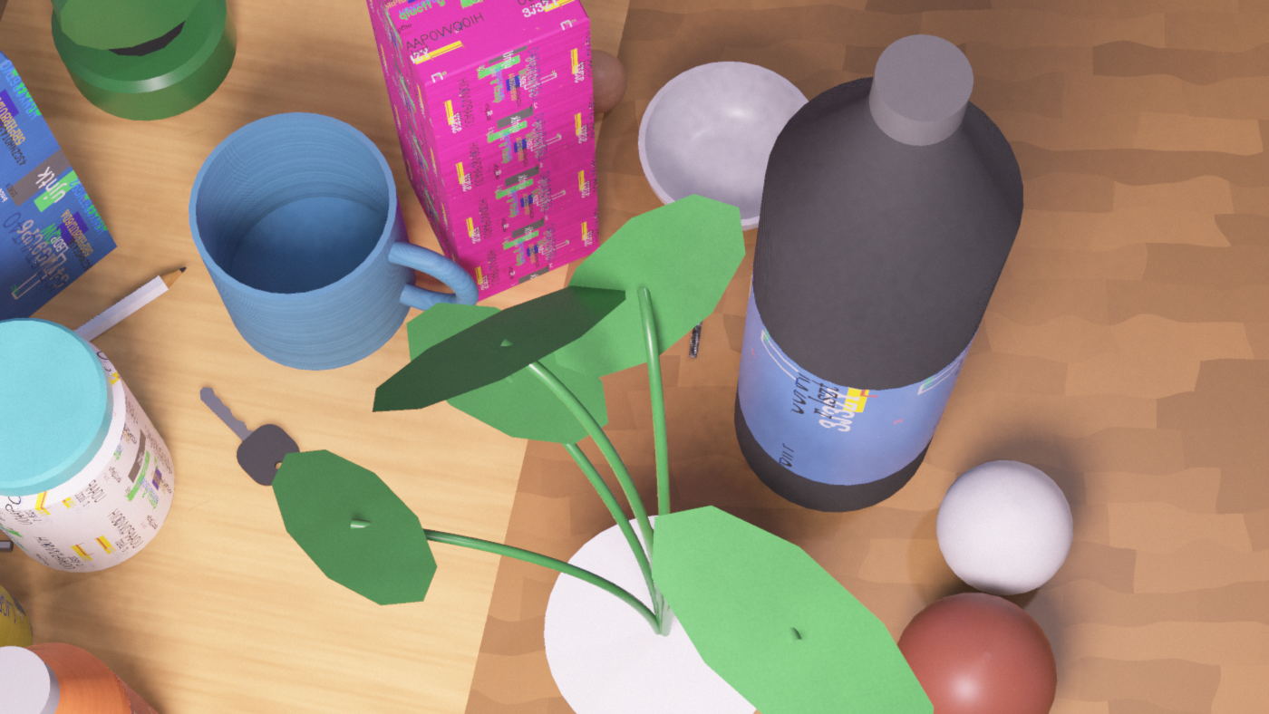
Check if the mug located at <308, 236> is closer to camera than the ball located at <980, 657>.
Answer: No
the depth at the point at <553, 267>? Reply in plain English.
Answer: Close to 36.9 inches.
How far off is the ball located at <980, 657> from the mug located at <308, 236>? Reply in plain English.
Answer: roughly 14.1 inches
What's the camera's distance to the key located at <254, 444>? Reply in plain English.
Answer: Approximately 35.7 inches.
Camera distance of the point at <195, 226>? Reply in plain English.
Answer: Close to 33.8 inches.
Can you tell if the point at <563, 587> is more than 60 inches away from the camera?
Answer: No
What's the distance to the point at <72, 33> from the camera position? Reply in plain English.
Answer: The depth is 34.9 inches.
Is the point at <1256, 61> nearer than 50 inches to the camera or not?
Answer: Yes
